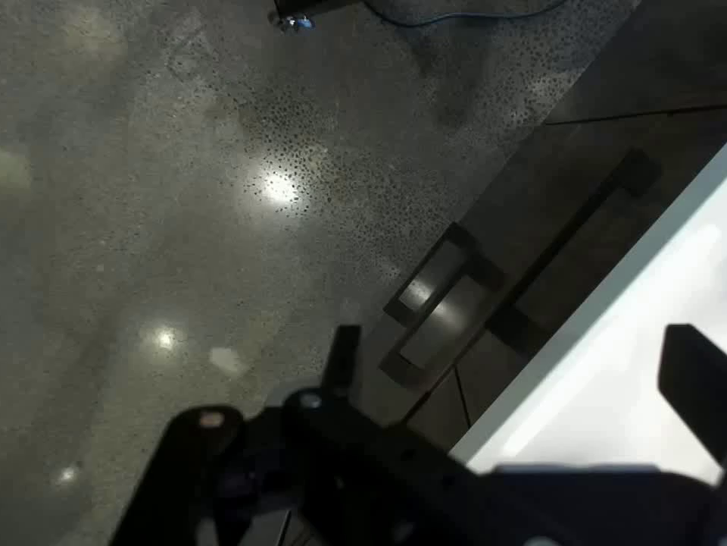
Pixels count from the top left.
[request] What's the spatial distance between the point at (110, 204) and the point at (457, 228), in metres? Round it. Just the number.
[reply] 0.8
[request] The point at (74, 381) or the point at (628, 312), farther from camera?
[reply] point at (74, 381)
[request] Less than 0.66 meters from the camera: is that where the point at (110, 204) is?
[reply] No
[request] quick check: the point at (457, 228) or the point at (120, 481) closer to cam?
[reply] point at (457, 228)
